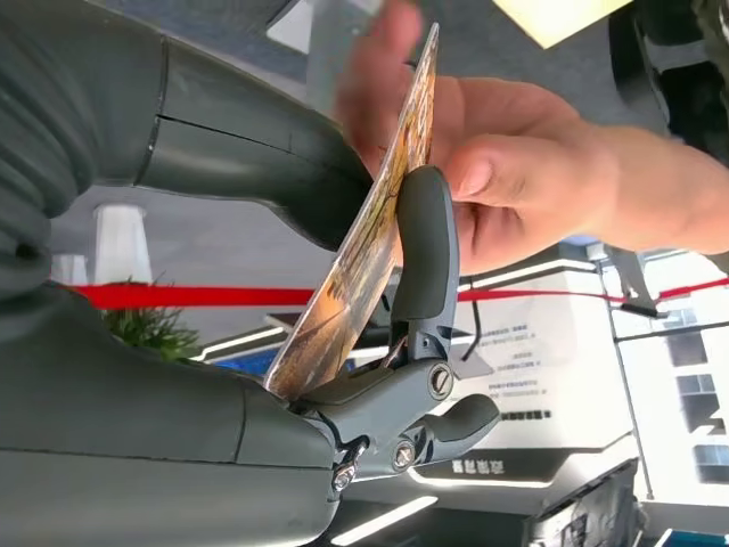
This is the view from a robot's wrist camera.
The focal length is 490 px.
What's the camera's distance to pixel (149, 335), in metres?
Answer: roughly 2.43 metres
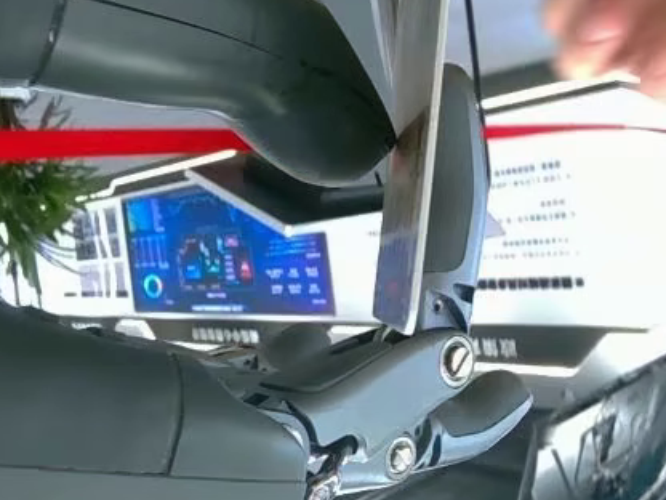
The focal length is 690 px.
What's the camera's distance to pixel (516, 324), in metres?
Answer: roughly 5.02 metres
